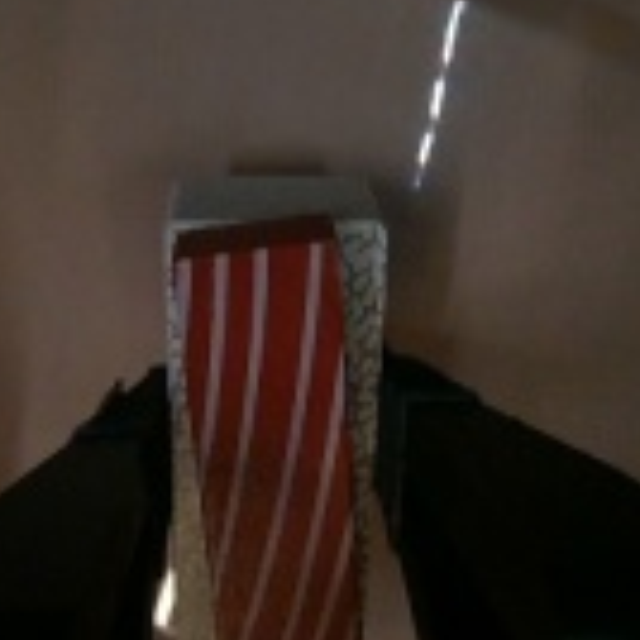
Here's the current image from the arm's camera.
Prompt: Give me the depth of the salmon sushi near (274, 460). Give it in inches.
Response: I'd say 4.8 in.

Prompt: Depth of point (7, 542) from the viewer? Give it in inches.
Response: Around 3.2 in.

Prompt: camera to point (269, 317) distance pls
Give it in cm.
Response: It's about 11.5 cm away.

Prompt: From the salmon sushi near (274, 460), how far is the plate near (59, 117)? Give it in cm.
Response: ~7.4 cm

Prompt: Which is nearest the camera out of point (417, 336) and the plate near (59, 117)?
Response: Closer: the plate near (59, 117)

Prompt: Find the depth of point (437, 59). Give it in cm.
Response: I'd estimate 16.0 cm.

